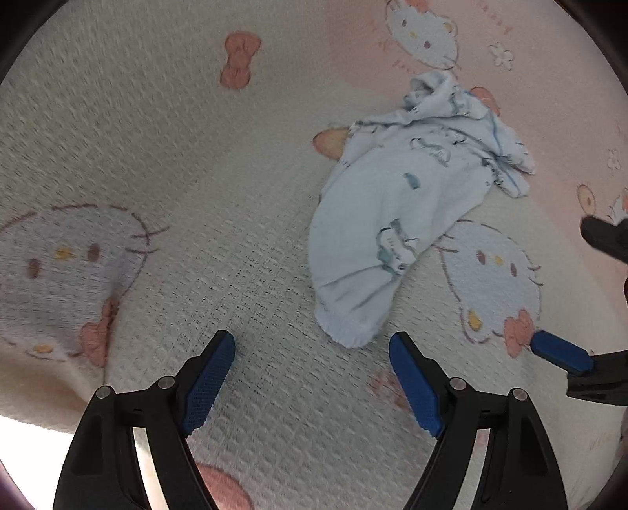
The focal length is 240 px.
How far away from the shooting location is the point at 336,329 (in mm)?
133

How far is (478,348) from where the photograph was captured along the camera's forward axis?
14.2 cm
